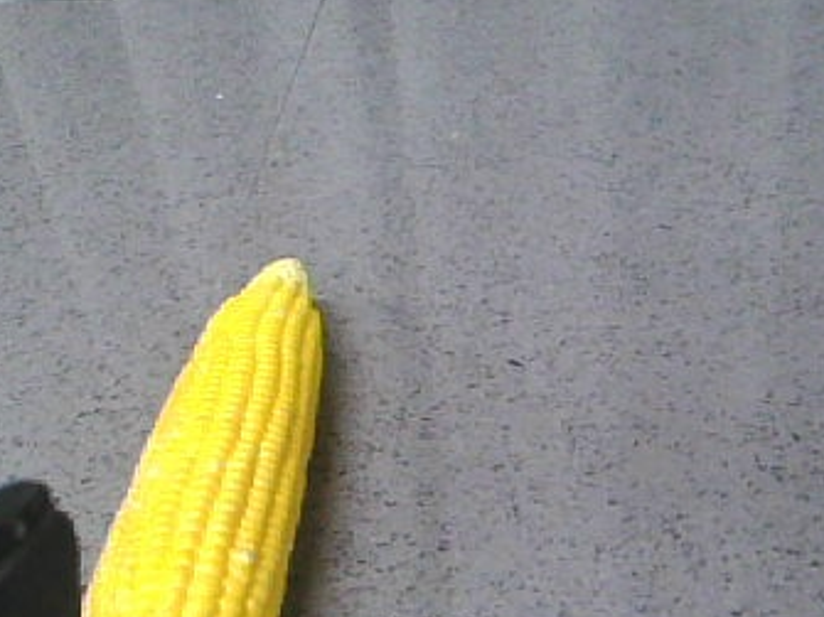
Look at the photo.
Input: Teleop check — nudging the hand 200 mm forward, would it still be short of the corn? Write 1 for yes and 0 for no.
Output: 0
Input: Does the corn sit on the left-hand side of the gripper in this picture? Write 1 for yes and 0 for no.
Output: 1
